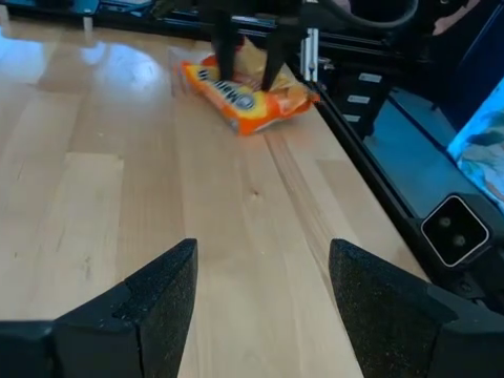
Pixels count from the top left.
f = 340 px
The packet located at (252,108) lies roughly 10.8 inches from the fingertips.
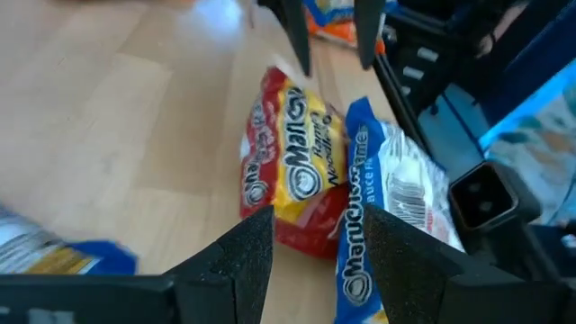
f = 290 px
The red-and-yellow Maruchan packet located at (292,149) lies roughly 2.2 inches from the fingertips.
